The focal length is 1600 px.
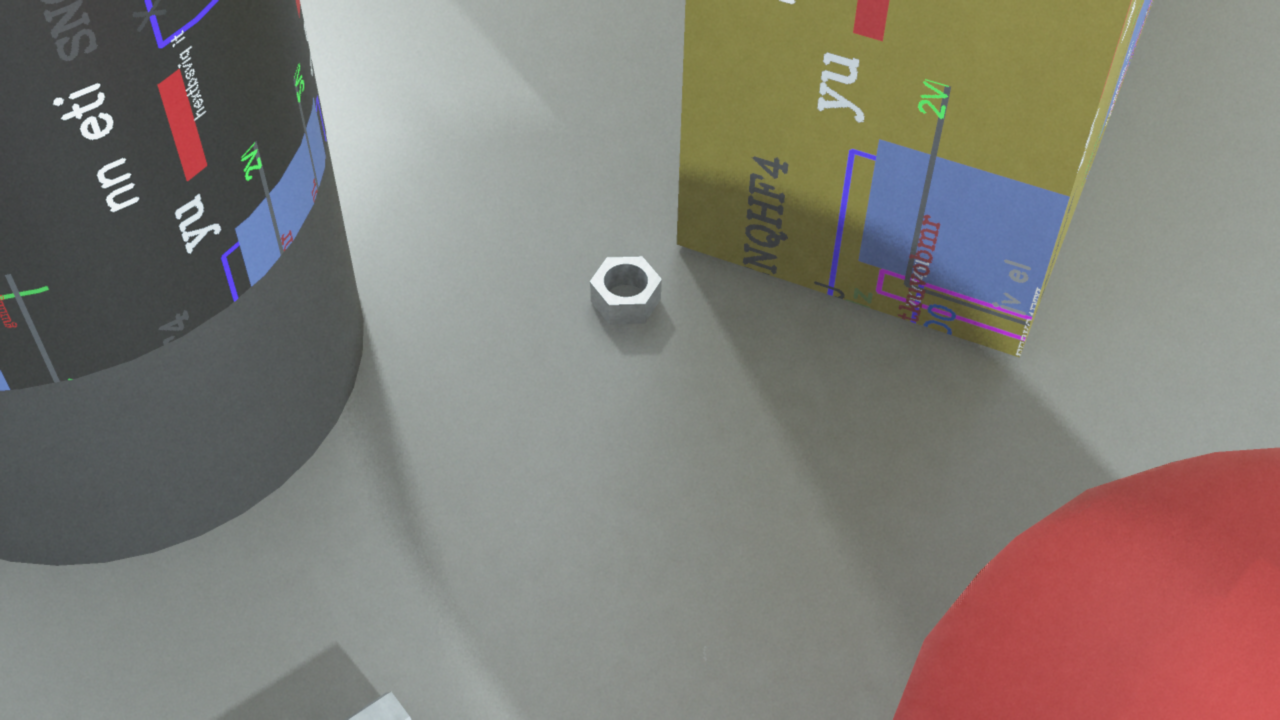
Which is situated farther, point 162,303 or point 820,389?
point 820,389

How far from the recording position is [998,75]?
8.15 inches

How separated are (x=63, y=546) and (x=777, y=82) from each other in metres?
0.12

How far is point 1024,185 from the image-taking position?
219 millimetres

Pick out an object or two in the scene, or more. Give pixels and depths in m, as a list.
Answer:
- nut [625, 275]: 0.253 m

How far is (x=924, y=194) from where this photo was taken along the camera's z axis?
22.8cm

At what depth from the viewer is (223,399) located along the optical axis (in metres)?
0.21

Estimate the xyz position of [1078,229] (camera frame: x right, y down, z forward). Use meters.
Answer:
(0.072, -0.021, 0.262)

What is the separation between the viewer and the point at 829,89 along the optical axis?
8.69 inches

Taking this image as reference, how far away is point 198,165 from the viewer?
18.1 centimetres

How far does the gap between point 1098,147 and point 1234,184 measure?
0.076 feet

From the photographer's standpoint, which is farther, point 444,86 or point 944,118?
point 444,86

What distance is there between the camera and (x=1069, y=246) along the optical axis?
0.854 feet

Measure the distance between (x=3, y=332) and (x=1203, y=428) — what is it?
0.17m

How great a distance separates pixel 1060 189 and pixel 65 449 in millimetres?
135

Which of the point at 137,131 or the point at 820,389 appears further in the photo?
the point at 820,389

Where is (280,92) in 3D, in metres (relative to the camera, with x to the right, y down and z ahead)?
(-0.043, -0.032, 0.192)

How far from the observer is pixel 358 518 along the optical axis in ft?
0.74
